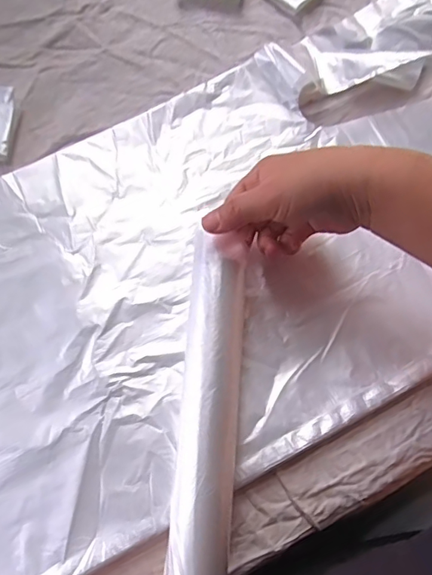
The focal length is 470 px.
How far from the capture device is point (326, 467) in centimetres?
33.6

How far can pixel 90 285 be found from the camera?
1.241ft

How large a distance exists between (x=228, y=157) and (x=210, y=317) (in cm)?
15.9

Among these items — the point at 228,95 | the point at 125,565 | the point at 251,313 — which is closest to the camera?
the point at 125,565

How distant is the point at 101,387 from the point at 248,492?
135 mm

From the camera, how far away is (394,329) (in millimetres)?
369

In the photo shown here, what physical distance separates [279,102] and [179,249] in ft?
0.52

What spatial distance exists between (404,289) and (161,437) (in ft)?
0.74

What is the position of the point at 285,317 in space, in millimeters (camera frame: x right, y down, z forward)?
(55, 26, 377)

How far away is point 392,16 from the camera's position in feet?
1.56

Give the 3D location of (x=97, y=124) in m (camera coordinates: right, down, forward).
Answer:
(-0.105, -0.138, 0.454)

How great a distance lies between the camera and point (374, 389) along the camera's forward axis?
0.35m

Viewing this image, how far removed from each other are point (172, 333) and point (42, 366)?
101 mm

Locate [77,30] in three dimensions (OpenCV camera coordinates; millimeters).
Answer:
(-128, -232, 494)

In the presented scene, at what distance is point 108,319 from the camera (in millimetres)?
367

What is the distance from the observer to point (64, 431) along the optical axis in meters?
0.33

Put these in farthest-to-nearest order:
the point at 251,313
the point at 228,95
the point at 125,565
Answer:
the point at 228,95
the point at 251,313
the point at 125,565

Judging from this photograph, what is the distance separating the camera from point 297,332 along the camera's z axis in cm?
37.1

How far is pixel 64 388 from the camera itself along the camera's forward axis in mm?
349

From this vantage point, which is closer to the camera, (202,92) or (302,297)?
(302,297)

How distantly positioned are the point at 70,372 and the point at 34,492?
0.09 meters

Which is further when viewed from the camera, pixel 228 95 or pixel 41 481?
pixel 228 95
